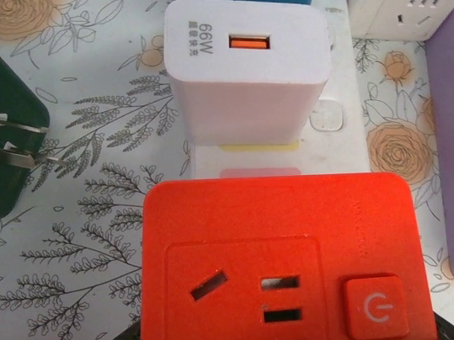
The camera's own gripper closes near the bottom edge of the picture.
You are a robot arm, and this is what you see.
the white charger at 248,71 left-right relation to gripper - Left.
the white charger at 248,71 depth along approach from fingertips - 0.041m.
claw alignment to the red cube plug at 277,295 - Left 0.003m, up 0.025m.
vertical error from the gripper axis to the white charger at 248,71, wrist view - Up 0.061m.
